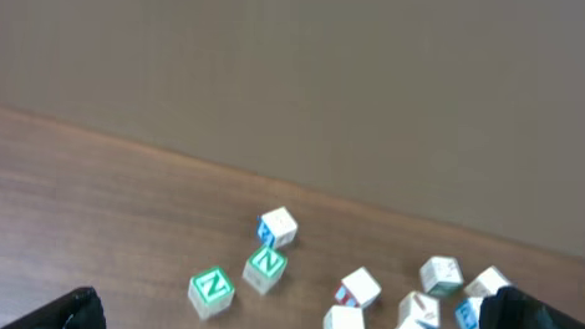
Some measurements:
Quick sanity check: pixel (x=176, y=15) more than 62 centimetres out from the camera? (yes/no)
no
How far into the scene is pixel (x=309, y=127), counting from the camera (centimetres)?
45.3 centimetres
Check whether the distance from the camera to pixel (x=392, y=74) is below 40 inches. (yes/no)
yes
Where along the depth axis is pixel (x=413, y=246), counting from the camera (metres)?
0.486 metres
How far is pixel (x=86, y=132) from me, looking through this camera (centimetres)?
48.6 centimetres
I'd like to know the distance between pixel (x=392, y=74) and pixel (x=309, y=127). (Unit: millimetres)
110 millimetres
